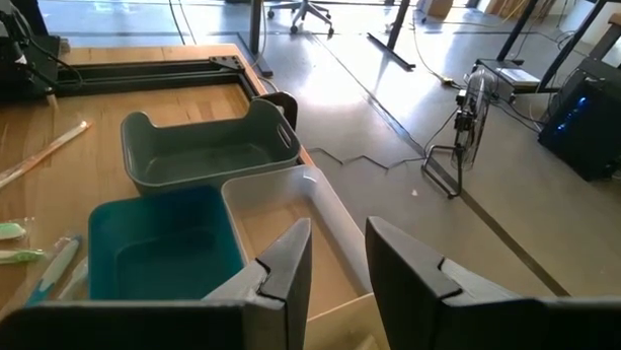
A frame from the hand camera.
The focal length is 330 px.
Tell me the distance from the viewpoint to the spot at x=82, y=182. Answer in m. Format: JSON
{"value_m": 0.42}
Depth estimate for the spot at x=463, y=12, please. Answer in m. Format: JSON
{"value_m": 4.83}
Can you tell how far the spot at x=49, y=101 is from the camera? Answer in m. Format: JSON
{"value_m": 0.52}
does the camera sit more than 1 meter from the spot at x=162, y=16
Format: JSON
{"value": true}
